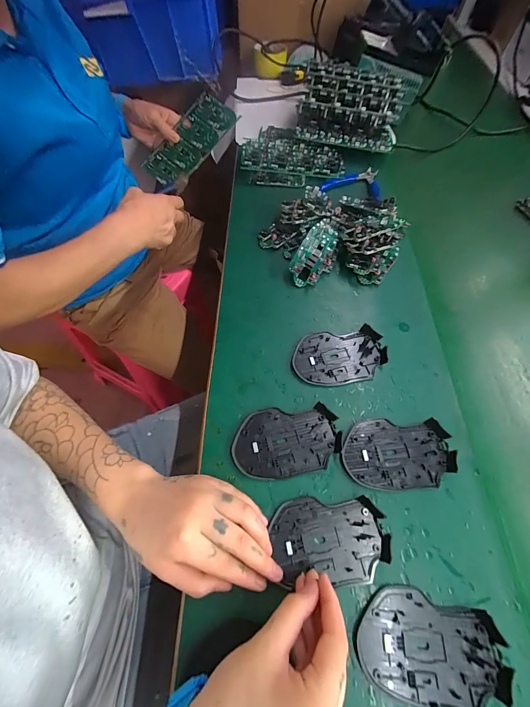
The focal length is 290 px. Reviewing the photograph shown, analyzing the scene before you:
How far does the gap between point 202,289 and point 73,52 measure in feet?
2.14

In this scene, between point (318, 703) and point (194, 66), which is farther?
point (194, 66)

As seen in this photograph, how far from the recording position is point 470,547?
280mm

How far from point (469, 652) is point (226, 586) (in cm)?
20.8

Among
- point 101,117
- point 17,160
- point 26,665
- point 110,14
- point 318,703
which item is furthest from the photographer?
point 110,14

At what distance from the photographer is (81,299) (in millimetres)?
594

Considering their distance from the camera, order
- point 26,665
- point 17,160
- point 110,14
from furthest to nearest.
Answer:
point 110,14 → point 17,160 → point 26,665

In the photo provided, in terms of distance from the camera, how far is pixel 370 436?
326 millimetres

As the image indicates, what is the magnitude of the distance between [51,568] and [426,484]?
343 millimetres

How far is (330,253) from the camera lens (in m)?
0.43

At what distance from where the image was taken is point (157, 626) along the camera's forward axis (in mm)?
359

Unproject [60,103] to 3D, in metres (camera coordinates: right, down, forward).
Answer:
(-0.262, -0.321, 0.374)

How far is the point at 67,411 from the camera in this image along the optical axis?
33.2 centimetres

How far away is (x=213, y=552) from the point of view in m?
0.24

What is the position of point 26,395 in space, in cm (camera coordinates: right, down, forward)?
(-26.4, 4.7, 32.4)

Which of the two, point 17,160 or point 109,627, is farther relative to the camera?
point 17,160

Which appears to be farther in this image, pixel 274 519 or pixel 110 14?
pixel 110 14

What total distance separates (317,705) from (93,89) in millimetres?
697

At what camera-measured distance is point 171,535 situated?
231 mm

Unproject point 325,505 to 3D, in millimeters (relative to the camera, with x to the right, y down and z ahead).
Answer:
(61, 152, 292)

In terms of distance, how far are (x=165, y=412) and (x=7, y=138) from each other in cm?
39.4

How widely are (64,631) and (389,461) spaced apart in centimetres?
32.8

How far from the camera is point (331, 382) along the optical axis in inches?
14.04
